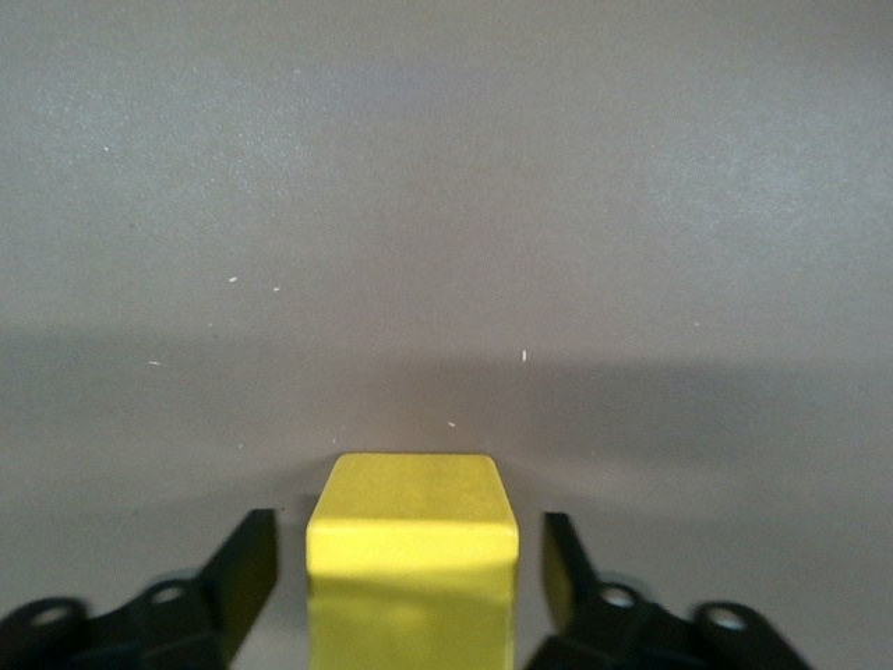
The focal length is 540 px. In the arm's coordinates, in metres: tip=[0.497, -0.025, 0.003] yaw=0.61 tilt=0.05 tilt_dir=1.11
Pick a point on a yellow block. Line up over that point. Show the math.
Yellow block: pixel (410, 531)
Where the gripper would land: (414, 533)
Error right in the image: about 0.000 m
Error up in the image: about 0.021 m
Image right, in the arm's axes = (cos(yaw), sin(yaw)) = (cos(0.61), sin(0.61)) = (0.820, 0.573)
Image up, in the arm's axes = (-sin(yaw), cos(yaw)) = (-0.573, 0.820)
Move = error right * image right + error up * image up = 0.000 * (0.820, 0.573) + 0.021 * (-0.573, 0.820) = (-0.012, 0.017) m
Goal = tip + move = (0.497, -0.025) + (-0.012, 0.017) = (0.485, -0.008) m
Length of the move = sqrt((-0.012)^2 + 0.017^2) = 0.021 m
Lined up before the move (within 0.02 m)? 0.021 >= 0.02, so no
